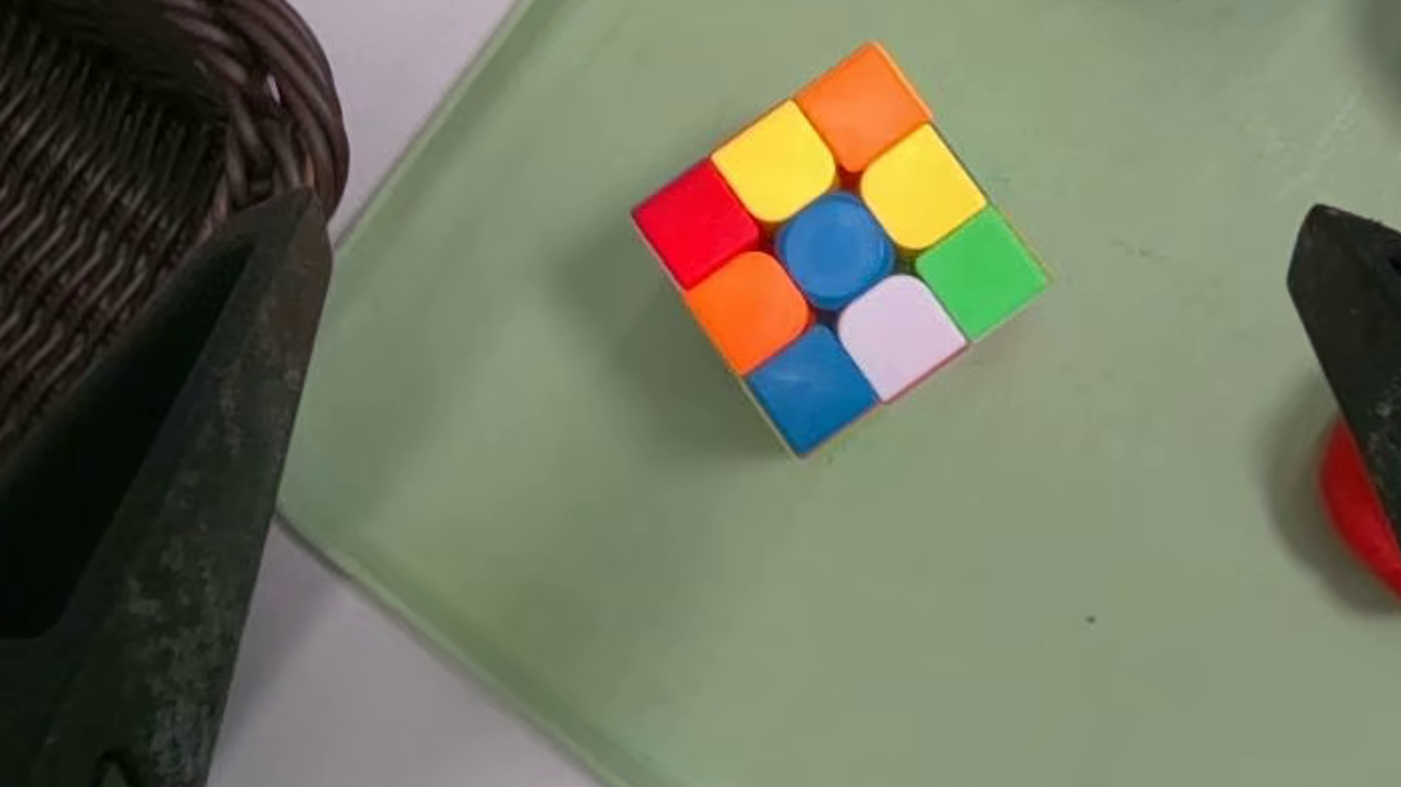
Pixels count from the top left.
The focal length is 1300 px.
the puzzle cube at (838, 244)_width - 0.05 meters
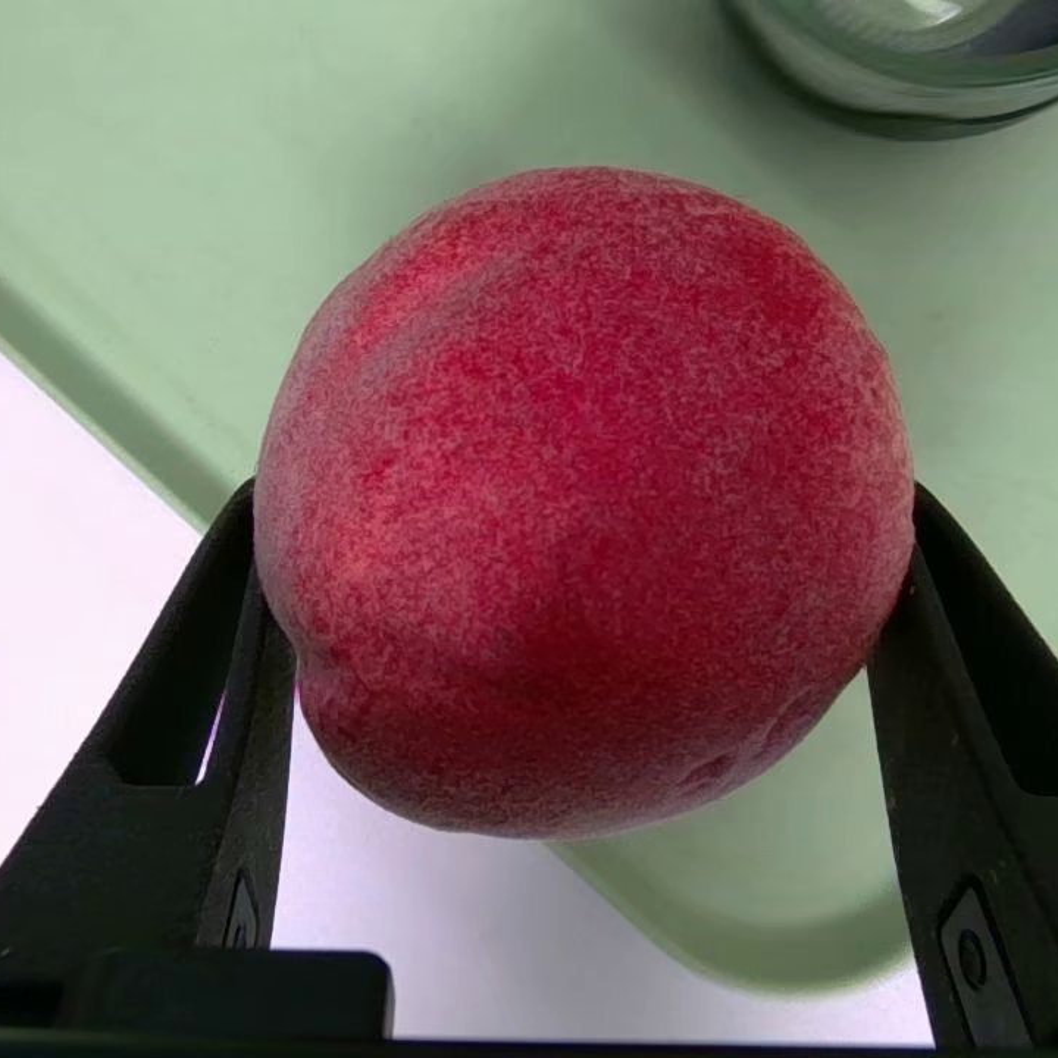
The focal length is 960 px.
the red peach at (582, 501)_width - 0.06 meters
